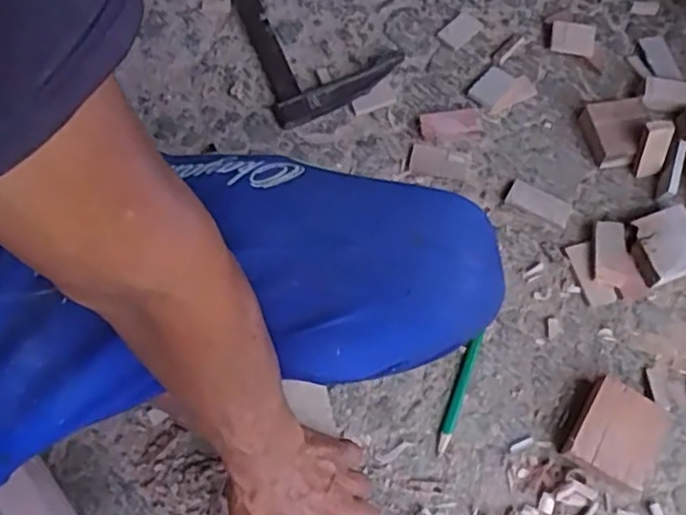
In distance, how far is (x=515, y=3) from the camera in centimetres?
87.7

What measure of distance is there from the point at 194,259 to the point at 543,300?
50.5 cm

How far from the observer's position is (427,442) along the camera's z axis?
0.656 meters

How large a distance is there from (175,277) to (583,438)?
1.556 feet

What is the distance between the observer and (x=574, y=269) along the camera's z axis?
0.732 m

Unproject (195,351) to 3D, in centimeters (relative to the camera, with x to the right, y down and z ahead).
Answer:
(-7.3, 4.7, 33.1)

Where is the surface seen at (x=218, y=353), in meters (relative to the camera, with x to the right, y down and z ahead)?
(-0.063, 0.048, 0.338)

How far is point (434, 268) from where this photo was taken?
0.388 metres

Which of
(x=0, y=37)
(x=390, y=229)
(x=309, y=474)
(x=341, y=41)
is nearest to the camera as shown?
(x=0, y=37)

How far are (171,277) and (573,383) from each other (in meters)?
0.511

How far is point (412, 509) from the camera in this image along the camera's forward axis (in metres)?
0.629

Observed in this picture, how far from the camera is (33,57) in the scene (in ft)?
0.706

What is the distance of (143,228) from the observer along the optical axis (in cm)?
28.3

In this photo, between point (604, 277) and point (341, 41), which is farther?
point (341, 41)

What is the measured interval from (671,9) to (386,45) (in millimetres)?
377

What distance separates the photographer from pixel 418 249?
15.26 inches

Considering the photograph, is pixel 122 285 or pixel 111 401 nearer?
pixel 122 285

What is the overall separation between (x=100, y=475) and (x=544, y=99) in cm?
65.3

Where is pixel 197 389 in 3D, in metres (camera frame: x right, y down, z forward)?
(-0.081, 0.073, 0.369)

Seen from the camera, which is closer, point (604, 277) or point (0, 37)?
point (0, 37)

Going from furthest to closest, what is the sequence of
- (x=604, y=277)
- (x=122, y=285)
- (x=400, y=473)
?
(x=604, y=277), (x=400, y=473), (x=122, y=285)

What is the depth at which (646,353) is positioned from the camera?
0.700m

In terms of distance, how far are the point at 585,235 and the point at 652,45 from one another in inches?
11.54
